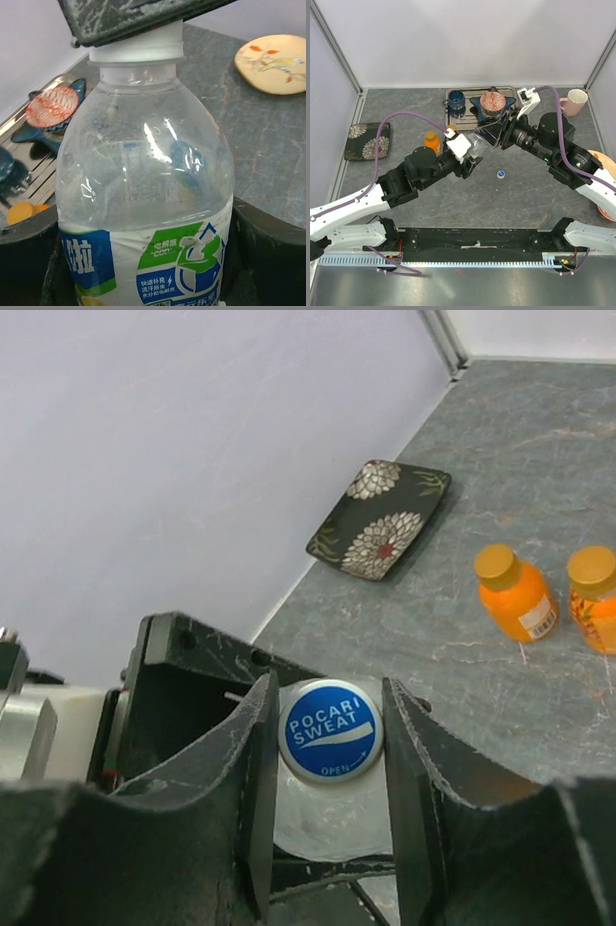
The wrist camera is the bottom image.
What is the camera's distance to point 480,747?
50.5 cm

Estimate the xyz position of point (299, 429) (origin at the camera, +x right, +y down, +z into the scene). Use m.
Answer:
(-0.012, -0.296, 0.791)

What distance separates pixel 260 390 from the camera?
73.5 cm

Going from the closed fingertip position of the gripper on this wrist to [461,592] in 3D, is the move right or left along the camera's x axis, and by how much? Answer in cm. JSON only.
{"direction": "right", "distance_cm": 18.2}

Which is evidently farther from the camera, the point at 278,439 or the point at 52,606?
the point at 278,439

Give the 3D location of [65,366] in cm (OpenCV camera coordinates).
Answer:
(-28.5, -29.7, 60.9)

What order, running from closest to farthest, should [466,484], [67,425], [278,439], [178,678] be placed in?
1. [178,678]
2. [67,425]
3. [466,484]
4. [278,439]

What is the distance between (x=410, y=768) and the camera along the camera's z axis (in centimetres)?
8.2

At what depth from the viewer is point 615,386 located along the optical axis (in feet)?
2.02

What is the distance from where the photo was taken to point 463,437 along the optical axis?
0.74 m

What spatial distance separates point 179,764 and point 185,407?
2.305 ft

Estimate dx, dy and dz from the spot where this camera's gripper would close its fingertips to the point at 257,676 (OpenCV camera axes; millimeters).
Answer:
(-29, 3, 63)

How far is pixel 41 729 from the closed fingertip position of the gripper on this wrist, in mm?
85

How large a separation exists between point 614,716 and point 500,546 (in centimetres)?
18.7

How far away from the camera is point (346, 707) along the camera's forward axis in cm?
11.9

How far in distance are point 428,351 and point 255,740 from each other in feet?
3.05

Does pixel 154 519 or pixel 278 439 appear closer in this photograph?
pixel 154 519

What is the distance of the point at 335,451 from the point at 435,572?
0.31 meters

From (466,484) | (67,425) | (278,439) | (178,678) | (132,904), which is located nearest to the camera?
(132,904)

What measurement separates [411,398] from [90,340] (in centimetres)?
51.8

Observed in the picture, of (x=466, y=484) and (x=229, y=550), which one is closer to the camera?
(x=466, y=484)

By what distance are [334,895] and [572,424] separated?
639 millimetres

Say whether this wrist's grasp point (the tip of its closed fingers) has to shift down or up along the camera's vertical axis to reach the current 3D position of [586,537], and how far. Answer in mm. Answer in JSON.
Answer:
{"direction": "up", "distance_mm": 111}

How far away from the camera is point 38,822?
3.4 cm

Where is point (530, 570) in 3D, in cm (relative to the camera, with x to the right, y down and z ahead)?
(21.6, -4.7, 47.2)

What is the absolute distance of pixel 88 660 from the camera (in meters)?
0.77

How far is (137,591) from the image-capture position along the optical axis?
0.76 m
